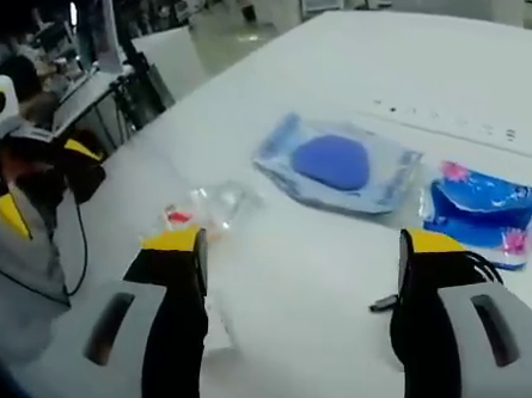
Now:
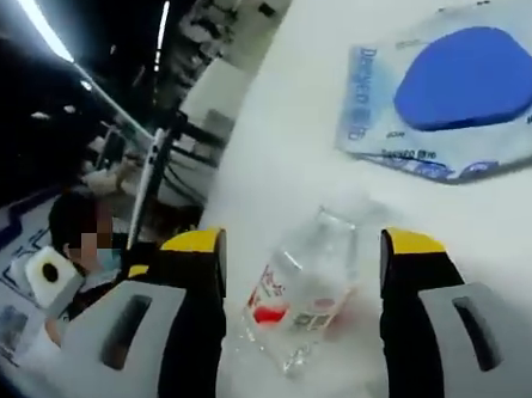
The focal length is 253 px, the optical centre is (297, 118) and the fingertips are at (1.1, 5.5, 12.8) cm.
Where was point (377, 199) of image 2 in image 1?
[258, 193]
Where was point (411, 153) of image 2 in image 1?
[286, 179]
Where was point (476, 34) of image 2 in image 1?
[353, 145]
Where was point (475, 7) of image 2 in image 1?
[363, 132]
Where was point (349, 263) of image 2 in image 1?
[231, 217]
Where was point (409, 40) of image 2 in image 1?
[320, 127]
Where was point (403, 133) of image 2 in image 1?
[287, 168]
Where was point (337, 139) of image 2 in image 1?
[254, 153]
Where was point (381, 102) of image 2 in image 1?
[287, 147]
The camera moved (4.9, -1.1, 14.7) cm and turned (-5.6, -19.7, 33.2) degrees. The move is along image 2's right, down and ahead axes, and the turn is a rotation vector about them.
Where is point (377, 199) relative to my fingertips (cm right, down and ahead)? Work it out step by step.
Same point in image 1: (258, 193)
Lens distortion: small
With the camera's turn undone = (258, 193) rotated by (5.6, 19.7, -33.2) degrees = (382, 154)
Disparity in y = 154 − 199 = -45 px
Pixels from centre = 154 − 118 = 36 px
Depth = (focal length × move down − pixels from centre × move ahead) ÷ disparity = (253 × (-1.1) − 36 × 14.7) ÷ (-45) = (-278.3 − 529.2) ÷ (-45) = -807.5 ÷ (-45) = 17.9 cm
Right of the camera ≈ 6.1 cm
Down from the camera ≈ 6.2 cm
From the fingertips = (right, down, depth) − fingertips = (6.1, 6.2, 17.9) − (1.1, 5.5, 12.8) = (5.0, 0.7, 5.1) cm
Between the fingers? no
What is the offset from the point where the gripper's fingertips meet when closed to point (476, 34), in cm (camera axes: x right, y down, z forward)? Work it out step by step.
Same point in image 1: (353, 145)
Lens distortion: too large to triangulate
Depth by eye ≈ 13.8 cm
Right of the camera ≈ 12.6 cm
Down from the camera ≈ -5.9 cm
From the fingertips = (right, down, depth) − fingertips = (12.6, -5.9, 13.8) − (1.1, 5.5, 12.8) = (11.5, -11.4, 1.0) cm
Between the fingers? no
